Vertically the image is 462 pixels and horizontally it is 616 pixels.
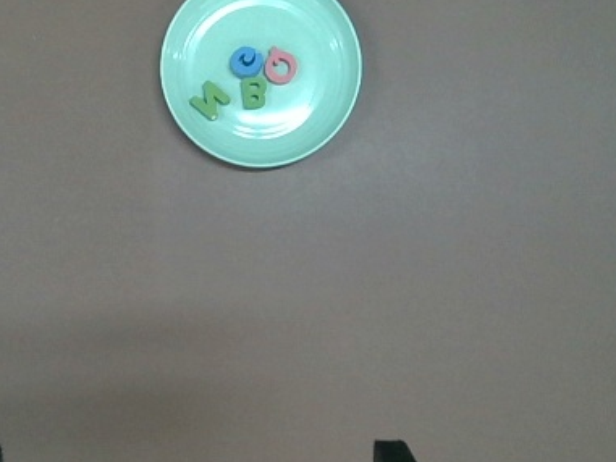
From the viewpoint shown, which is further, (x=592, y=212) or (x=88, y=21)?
(x=592, y=212)

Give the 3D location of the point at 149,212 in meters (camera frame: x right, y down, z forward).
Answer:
(-0.162, -0.019, 0.625)

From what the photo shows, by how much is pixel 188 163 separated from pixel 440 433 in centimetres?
37.4

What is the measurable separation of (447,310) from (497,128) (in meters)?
0.19

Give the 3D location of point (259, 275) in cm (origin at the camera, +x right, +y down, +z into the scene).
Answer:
(-5.0, 4.5, 63.5)

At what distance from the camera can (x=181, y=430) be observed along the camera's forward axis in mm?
629

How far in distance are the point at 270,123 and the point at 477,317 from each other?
0.29m

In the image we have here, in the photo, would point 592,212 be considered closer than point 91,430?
No

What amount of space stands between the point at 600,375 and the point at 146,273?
18.50 inches

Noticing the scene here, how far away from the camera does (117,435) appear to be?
0.62 meters

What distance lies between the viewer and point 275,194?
25.03 inches

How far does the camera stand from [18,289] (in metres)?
0.61

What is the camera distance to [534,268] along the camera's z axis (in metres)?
0.66

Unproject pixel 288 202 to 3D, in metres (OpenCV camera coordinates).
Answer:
(-0.021, -0.029, 0.637)

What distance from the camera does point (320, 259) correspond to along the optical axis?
64.0 centimetres

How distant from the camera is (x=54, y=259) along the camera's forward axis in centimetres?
61.6

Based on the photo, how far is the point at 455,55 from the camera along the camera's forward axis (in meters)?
0.65

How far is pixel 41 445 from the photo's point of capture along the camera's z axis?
24.25 inches

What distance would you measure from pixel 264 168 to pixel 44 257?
0.24m

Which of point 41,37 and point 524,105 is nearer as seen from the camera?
point 41,37

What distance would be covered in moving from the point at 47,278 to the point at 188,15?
0.30m
